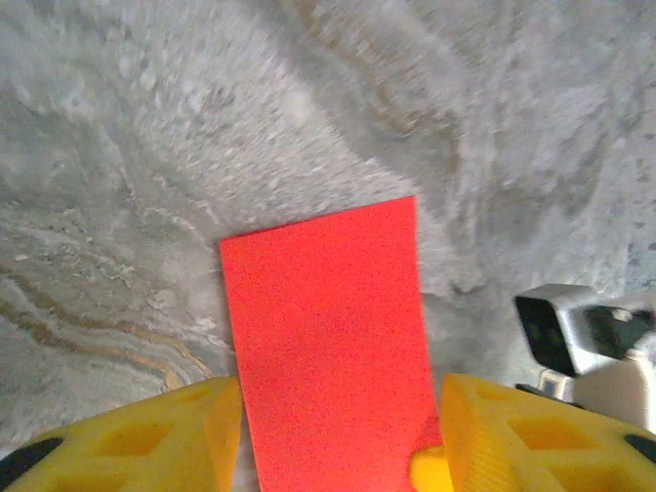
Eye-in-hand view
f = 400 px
In the gripper's forward direction, the gap from the tips to the red paper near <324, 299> measures 6 cm.
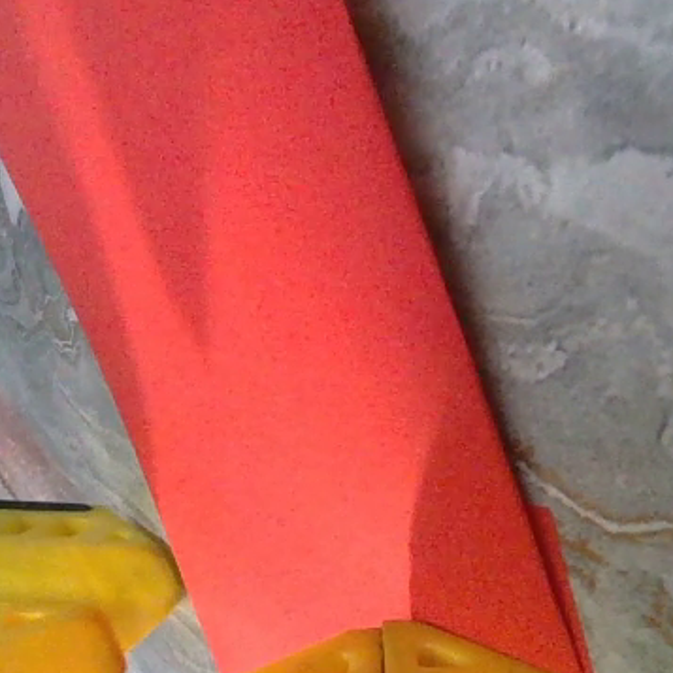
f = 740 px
In the gripper's forward direction, the gap from the tips to the red paper near <170, 83> measures 3 cm.
